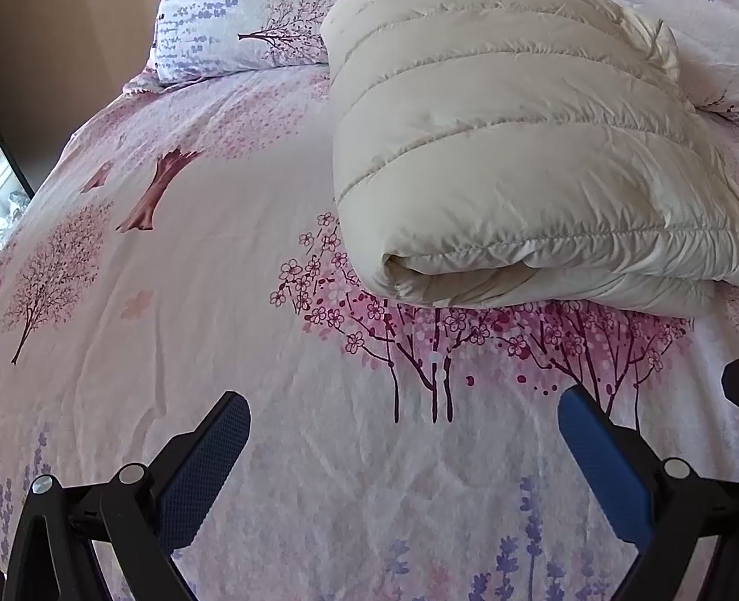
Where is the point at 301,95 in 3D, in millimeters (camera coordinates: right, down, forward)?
(-68, -191, 312)

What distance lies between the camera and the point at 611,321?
16.9 centimetres

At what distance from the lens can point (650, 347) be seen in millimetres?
158

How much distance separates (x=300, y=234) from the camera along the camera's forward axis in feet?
0.698

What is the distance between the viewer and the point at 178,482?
0.232 ft

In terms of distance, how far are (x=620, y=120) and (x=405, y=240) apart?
0.103 m

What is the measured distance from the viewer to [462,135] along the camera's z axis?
0.386 ft

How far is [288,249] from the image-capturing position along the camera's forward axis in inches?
8.14

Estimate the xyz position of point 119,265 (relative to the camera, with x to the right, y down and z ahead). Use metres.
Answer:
(-0.168, -0.021, 0.210)

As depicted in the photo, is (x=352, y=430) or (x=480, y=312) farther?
(x=480, y=312)

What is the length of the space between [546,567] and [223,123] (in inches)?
15.14

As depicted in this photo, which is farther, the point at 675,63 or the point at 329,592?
the point at 675,63

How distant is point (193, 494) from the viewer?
0.249 feet

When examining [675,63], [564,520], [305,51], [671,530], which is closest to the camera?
[671,530]

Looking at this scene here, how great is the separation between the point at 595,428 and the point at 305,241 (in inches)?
6.82

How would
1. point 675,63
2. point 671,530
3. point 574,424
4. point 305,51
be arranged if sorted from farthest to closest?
point 305,51, point 675,63, point 574,424, point 671,530

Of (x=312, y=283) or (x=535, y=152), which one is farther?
(x=312, y=283)

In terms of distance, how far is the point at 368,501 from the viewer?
0.134 m

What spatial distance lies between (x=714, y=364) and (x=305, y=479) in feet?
0.749

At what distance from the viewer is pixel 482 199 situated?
110 millimetres

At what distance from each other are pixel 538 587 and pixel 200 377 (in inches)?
7.00

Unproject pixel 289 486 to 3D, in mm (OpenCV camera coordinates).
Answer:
(-34, 77, 139)

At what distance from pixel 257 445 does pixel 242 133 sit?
249mm
